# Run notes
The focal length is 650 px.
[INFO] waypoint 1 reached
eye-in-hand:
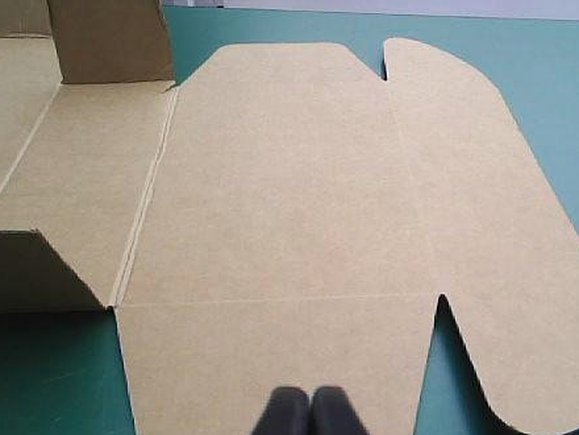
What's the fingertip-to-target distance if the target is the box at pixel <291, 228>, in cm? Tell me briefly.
My estimate: 30.3 cm.
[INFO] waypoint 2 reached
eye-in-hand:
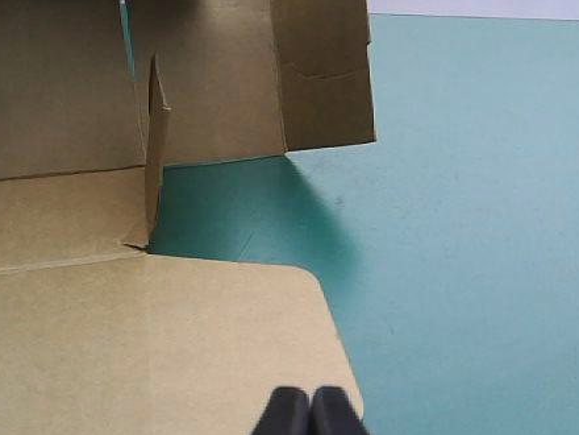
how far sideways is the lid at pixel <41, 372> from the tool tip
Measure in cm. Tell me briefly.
13.1 cm to the left.
